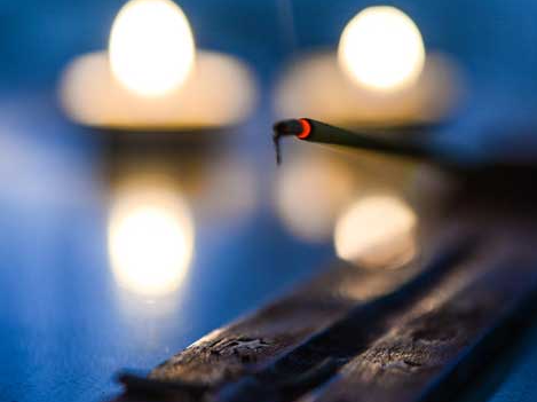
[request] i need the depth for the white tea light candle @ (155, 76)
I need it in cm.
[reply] roughly 26.3 cm
